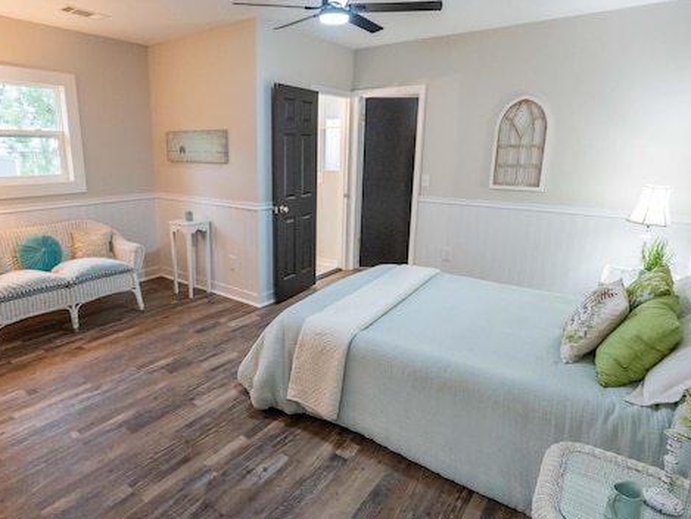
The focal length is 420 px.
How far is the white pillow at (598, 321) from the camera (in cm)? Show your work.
Edge pixels: (625, 287), (559, 356)
Real size ~ 40.9 cm
Size in the image = sqrt((625 - 559)**2 + (356 - 287)**2) = 95 px
Depth = focal length * real size / size in the image = 420 * 40.9 / 95 = 180.8 cm
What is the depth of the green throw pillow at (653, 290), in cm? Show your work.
Edge pixels: (627, 295), (672, 278)
Real size ~ 22.1 cm
Size in the image = sqrt((672 - 627)**2 + (295 - 278)**2) = 48 px
Depth = focal length * real size / size in the image = 420 * 22.1 / 48 = 193.4 cm
